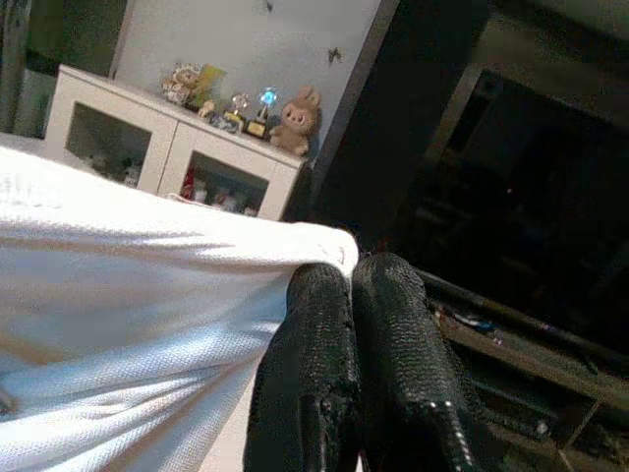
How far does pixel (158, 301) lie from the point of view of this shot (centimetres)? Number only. 9.4
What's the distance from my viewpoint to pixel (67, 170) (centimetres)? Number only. 8.2
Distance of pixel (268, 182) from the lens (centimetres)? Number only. 120.4
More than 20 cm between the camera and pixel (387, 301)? nope
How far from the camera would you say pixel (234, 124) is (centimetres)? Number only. 113.0
